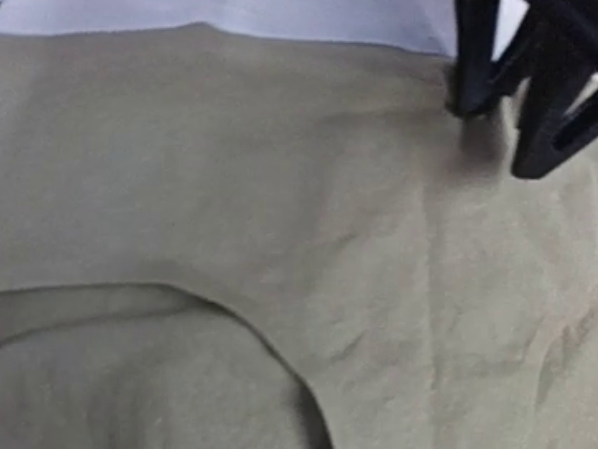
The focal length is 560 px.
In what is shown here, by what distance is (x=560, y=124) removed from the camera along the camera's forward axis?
6.00 inches

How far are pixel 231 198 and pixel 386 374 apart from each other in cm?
7.5

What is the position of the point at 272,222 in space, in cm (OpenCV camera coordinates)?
(-0.8, -0.1, 17.6)

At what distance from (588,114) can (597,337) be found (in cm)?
9.3

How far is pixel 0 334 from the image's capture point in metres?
0.15

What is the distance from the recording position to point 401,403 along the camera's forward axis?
17.5cm

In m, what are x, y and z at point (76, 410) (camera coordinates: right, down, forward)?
(-0.066, 0.055, 0.151)

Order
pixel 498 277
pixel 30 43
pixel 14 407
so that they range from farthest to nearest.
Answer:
pixel 498 277, pixel 30 43, pixel 14 407

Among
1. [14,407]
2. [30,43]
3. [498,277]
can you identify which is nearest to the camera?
[14,407]

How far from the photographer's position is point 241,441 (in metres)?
0.16

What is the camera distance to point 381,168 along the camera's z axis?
7.44 inches

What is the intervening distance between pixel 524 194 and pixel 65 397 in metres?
0.17

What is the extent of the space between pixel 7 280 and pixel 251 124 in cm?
9.2

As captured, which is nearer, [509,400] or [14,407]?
[14,407]

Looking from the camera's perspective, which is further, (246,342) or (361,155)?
(361,155)

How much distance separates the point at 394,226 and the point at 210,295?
65mm

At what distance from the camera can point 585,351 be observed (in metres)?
0.20

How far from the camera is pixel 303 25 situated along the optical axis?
19.4 cm

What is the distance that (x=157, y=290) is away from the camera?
0.536 ft

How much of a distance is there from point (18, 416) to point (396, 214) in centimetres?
13.7

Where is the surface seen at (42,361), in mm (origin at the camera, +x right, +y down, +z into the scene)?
(-77, 40, 152)

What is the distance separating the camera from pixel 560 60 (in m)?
0.14
